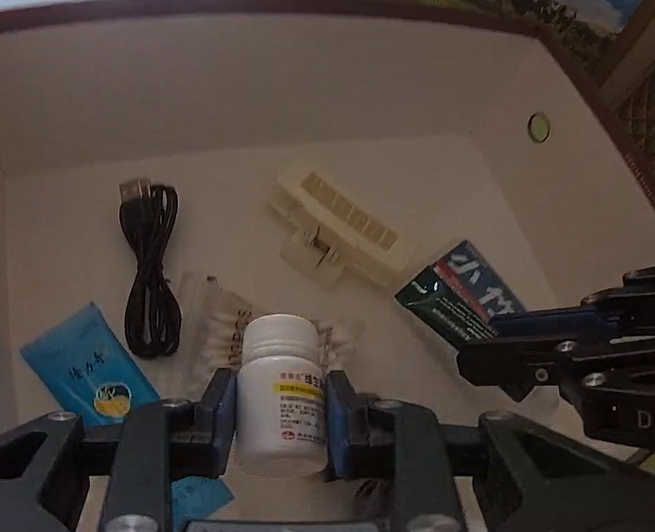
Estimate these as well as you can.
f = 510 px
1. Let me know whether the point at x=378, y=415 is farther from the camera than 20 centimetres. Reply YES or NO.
NO
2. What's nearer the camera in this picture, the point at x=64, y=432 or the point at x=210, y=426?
point at x=64, y=432
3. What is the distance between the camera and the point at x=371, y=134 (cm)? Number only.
34.3
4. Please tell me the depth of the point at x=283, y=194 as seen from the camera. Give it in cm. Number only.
28.0
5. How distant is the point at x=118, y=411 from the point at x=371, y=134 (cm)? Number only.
23.9
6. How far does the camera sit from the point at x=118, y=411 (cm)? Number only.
20.6
